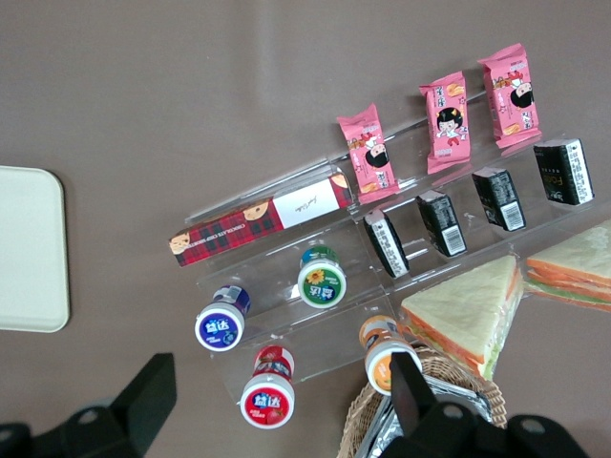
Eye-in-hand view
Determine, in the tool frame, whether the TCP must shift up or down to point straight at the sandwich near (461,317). Move down.
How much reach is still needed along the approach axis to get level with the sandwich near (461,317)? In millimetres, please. Roughly 211 millimetres.
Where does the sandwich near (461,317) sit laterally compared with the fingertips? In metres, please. It's 0.162 metres to the right.
